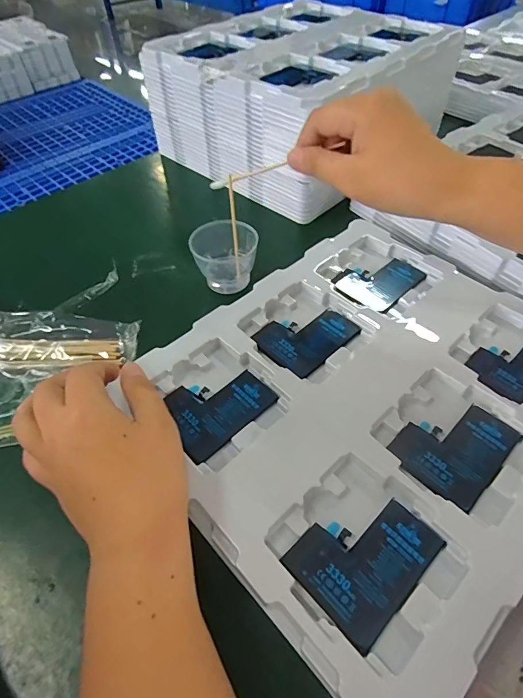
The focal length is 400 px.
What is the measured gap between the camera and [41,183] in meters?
1.685

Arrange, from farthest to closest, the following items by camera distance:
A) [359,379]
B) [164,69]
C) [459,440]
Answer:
[164,69] → [359,379] → [459,440]

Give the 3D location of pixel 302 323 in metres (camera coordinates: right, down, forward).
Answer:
(0.036, -0.022, 0.353)

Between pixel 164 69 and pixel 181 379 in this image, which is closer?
pixel 181 379

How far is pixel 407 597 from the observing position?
22.2 centimetres

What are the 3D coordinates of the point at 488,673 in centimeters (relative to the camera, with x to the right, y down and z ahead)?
(13.1, 18.8, 23.2)

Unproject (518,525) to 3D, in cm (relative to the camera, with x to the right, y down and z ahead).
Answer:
(15.1, 10.4, 23.6)

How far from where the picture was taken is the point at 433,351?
322mm

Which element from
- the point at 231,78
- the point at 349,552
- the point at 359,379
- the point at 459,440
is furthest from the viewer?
the point at 231,78

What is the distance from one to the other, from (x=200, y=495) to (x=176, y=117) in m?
0.481

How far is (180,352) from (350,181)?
0.178m

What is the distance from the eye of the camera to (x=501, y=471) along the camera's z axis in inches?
10.39

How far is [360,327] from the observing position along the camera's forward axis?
345mm

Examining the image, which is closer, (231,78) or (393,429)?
(393,429)

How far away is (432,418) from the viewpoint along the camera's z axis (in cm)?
29.3

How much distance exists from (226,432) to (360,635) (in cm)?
14.0

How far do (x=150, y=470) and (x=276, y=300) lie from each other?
0.197 m

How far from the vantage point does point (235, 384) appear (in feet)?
1.024

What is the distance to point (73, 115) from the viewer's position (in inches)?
82.99

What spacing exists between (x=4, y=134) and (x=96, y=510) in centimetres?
237.2

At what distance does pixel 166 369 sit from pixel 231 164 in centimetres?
31.0

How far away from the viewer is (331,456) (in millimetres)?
267

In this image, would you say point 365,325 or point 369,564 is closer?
point 369,564
